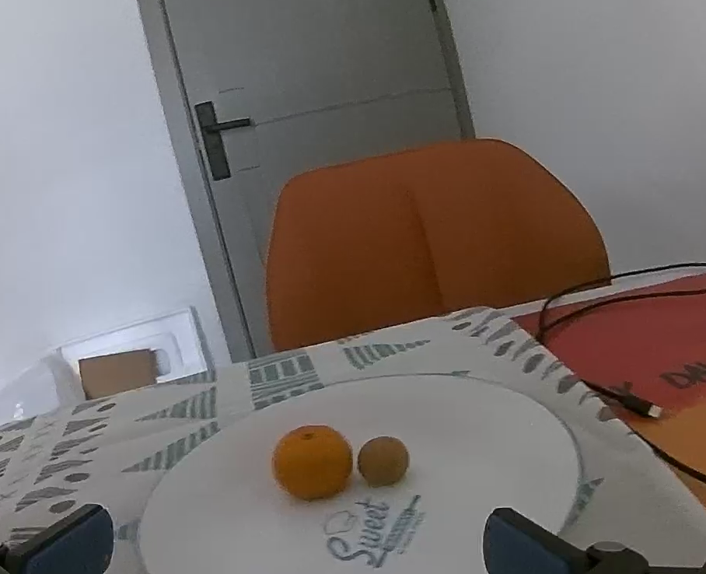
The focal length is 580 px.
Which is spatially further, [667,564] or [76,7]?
[76,7]

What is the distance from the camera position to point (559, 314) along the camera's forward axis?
1.739ft

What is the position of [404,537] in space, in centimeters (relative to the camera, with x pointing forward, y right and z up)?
(25.7, 2.6, -11.7)

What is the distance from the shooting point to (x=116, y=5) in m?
1.537

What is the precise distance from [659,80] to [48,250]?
1.688 m

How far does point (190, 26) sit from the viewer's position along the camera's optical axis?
1.587m

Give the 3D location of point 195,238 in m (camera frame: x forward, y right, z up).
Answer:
(1.717, -0.472, 0.154)

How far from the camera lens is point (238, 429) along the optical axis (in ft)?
1.093

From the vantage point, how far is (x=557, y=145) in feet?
4.300

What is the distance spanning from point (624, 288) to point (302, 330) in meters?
0.394

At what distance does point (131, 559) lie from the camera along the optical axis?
0.275 m

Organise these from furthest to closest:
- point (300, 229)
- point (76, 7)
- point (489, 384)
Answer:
1. point (76, 7)
2. point (300, 229)
3. point (489, 384)

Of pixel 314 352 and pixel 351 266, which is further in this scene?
pixel 351 266

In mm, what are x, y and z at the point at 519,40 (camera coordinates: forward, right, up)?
(1324, 420, 625)

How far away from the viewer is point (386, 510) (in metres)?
0.281

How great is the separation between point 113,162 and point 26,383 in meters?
0.723

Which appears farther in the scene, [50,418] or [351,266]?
[351,266]

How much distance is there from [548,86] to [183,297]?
47.52 inches

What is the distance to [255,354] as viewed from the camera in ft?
5.921

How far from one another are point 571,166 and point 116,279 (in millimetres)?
1332

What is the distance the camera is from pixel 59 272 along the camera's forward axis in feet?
5.450

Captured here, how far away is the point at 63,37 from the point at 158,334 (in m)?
1.003

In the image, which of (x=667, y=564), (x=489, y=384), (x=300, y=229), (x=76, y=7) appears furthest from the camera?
(x=76, y=7)
